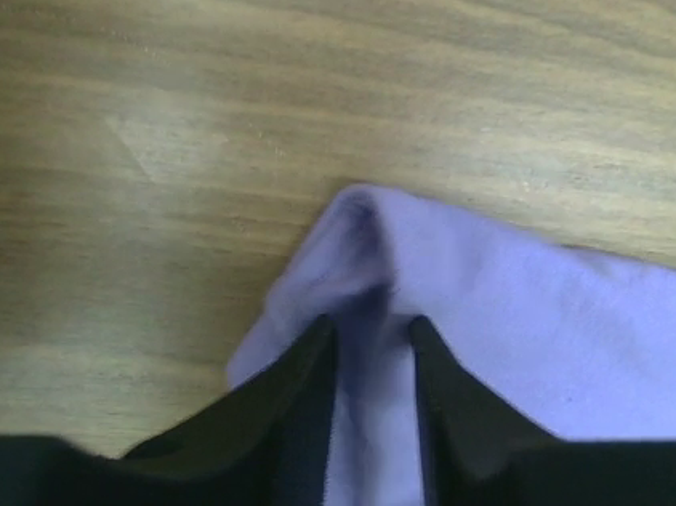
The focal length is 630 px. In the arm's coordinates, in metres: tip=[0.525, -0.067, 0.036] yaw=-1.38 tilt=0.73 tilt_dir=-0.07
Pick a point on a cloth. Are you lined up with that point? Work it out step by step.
Cloth: pixel (606, 346)
Spot straight below the gripper: (367, 322)
Error right in the image ≈ 0.068 m
Error up in the image ≈ -0.012 m
Image right, in the arm's axes = (cos(yaw), sin(yaw)) = (cos(-1.38), sin(-1.38)) = (0.190, -0.982)
Image up, in the arm's axes = (-sin(yaw), cos(yaw)) = (0.982, 0.190)
Move = error right · image right + error up · image up = 0.068 · (0.190, -0.982) + (-0.012) · (0.982, 0.190) = (0.001, -0.069) m
Goal = tip + move = (0.525, -0.067) + (0.001, -0.069) = (0.526, -0.136) m
Distance to move = √(0.001² + (-0.069)²) = 0.069 m
Lined up (within 0.02 m)? 0.069 ≥ 0.02, so no
